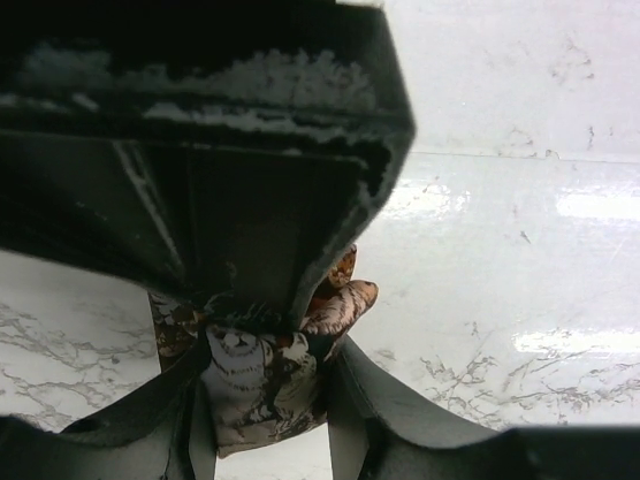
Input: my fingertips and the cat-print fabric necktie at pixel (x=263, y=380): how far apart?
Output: Around 37 millimetres to the cat-print fabric necktie at pixel (x=263, y=380).
